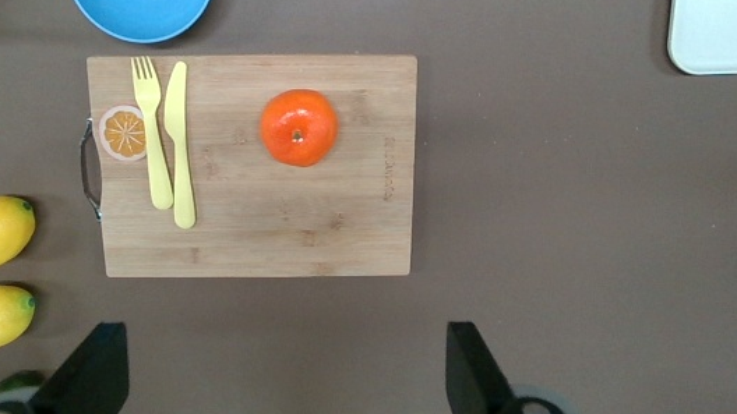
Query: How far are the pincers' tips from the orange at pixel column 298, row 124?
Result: I'd put it at 0.335 m.
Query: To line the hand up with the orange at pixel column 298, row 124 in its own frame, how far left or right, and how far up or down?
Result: Go 0.013 m to the left and 0.038 m up.
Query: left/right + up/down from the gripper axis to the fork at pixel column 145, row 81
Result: The sideways and vertical offset from the gripper's axis to the fork at pixel column 145, row 81 is 0.165 m to the left and 0.078 m up.
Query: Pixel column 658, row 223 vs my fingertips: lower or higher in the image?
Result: In the image, pixel column 658, row 223 appears higher than the fingertips.
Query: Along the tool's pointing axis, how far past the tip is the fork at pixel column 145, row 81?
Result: Around 0.377 m to go.
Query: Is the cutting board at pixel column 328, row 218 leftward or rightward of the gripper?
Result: Right, as far as I can tell.
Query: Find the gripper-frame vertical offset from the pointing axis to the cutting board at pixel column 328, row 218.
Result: The gripper should go 0.066 m down.
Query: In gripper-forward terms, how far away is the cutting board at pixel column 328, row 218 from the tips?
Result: Around 0.402 m to go.
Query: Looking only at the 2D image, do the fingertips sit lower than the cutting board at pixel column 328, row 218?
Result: Yes.
